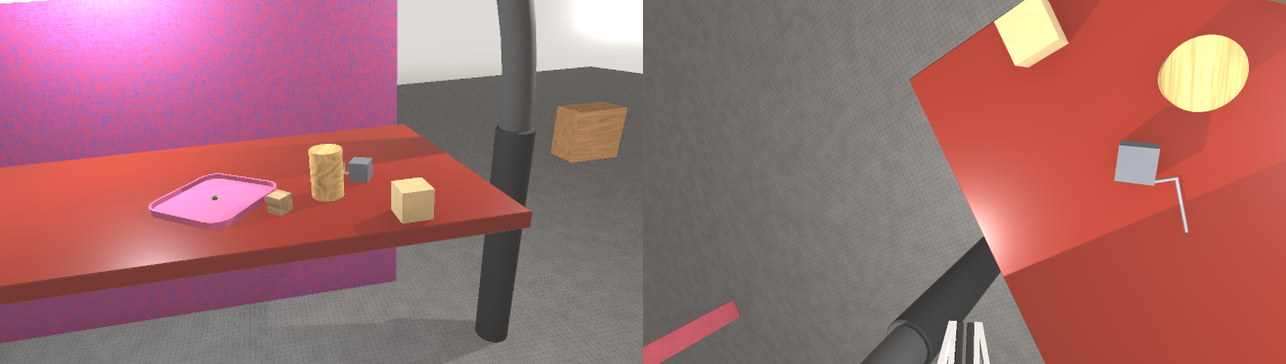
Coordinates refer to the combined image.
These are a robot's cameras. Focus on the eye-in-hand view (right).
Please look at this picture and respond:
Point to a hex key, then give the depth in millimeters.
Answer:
(1179, 199), 397 millimeters

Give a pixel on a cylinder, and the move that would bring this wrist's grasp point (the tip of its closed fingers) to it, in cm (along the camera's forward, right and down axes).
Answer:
(1203, 73), offset (17.1, 18.8, -13.3)

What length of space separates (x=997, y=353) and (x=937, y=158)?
72.0 centimetres

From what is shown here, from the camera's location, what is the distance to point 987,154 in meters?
0.48

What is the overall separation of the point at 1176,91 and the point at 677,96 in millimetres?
2154

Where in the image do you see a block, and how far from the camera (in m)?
[1030,32], 0.377 m

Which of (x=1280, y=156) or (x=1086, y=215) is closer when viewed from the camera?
(x=1280, y=156)

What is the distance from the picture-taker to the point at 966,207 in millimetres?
1229

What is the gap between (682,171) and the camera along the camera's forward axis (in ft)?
6.24

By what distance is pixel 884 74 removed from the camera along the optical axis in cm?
124.3

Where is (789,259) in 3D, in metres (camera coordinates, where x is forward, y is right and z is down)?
(1.693, -0.798, 0.355)

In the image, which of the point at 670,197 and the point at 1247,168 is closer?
the point at 1247,168

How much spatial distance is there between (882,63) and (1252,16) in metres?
1.07

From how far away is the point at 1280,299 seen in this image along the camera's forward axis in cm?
38.2

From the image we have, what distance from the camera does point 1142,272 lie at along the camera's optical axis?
1.428ft

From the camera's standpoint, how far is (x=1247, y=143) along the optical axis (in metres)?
0.36

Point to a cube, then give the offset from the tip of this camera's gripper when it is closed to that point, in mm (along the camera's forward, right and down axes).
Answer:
(1137,163), offset (254, 175, -67)

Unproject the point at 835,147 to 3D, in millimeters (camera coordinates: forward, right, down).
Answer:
(1413, -490, -134)

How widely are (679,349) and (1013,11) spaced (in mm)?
2141

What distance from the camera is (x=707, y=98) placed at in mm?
1675

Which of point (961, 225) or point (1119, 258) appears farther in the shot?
point (961, 225)
